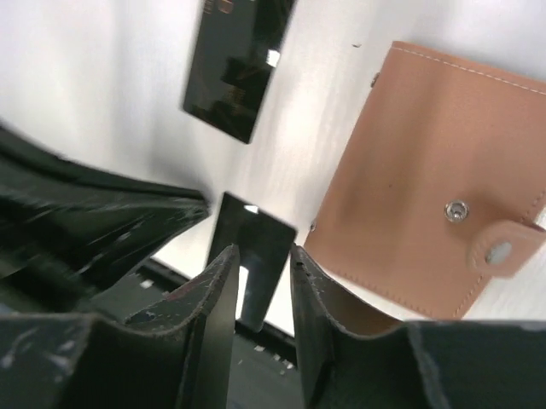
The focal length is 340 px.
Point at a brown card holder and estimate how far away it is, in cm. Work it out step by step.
Pixel: (431, 206)
Opposite edges: (398, 302), (498, 69)
Size in pixels = sqrt((498 - 398)**2 + (302 - 69)**2) = 254 px
Actual size ~ 10.3 cm
Depth = focal length * actual size / size in pixels = 340 * 10.3 / 254 = 13.8 cm
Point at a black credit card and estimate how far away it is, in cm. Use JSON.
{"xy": [241, 31], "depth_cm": 17.2}
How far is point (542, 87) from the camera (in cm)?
11.1
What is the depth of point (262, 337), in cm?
22.8
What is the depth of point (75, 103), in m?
0.25
